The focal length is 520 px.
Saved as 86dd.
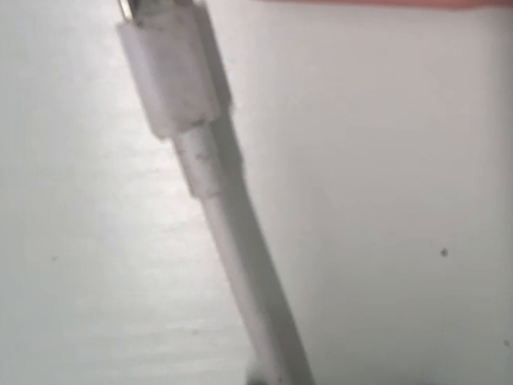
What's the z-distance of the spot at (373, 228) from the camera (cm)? 8.5 centimetres
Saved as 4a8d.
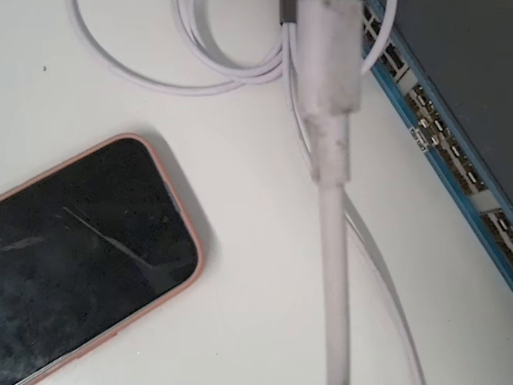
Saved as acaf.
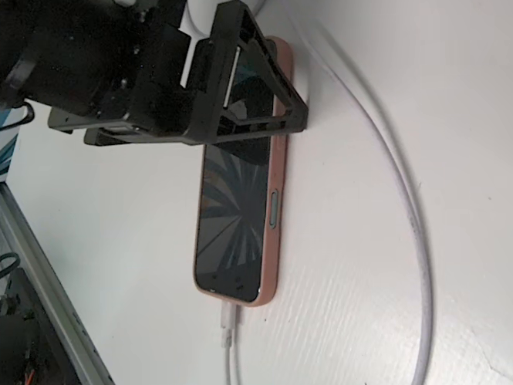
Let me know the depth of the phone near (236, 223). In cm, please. 32.6 centimetres
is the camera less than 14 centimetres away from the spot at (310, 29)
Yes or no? No
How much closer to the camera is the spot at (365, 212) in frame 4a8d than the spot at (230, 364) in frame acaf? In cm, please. 7.2 centimetres
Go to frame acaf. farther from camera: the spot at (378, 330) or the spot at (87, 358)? The spot at (87, 358)
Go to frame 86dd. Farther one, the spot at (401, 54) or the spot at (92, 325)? The spot at (92, 325)
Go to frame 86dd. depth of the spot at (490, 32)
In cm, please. 7.0 centimetres
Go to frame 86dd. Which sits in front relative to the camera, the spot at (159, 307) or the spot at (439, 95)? The spot at (439, 95)
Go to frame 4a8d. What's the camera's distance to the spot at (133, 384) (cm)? 25.3 centimetres
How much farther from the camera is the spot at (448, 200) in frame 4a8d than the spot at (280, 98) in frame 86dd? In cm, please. 18.5 centimetres
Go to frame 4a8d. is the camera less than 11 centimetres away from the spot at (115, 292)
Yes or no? No
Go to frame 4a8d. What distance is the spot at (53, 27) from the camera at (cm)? 27.2 centimetres
